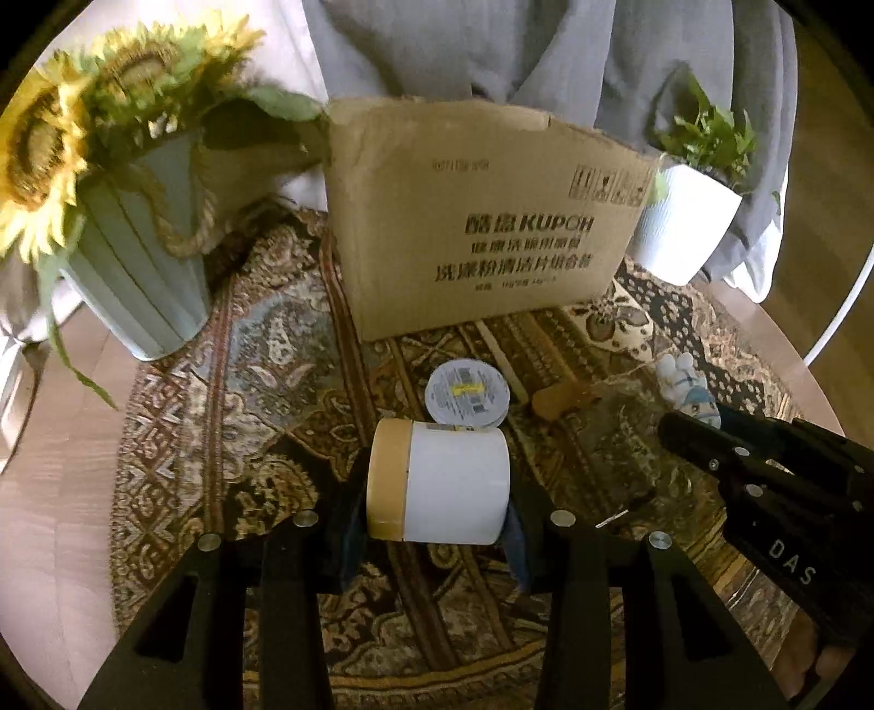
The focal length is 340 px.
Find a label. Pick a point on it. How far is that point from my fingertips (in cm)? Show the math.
Where the fingertips would meet: at (432, 458), depth: about 13.1 cm
Label: at (467, 395), depth: about 19.0 cm
Forward = object depth - fingertip depth = 19.0 - 13.1 = 5.9 cm
Right of the fingertips: about 2.0 cm
Down from the fingertips: about -2.1 cm
Total distance = sqrt(forward^2 + right^2 + down^2) = sqrt(5.9^2 + 2.0^2 + (-2.1)^2) = 6.6 cm
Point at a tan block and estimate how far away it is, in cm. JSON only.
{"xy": [557, 399], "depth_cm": 20.3}
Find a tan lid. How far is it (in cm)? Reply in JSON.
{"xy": [388, 480], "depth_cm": 8.7}
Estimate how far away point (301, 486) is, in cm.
16.5
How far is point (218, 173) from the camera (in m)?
0.24
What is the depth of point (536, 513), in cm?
7.8
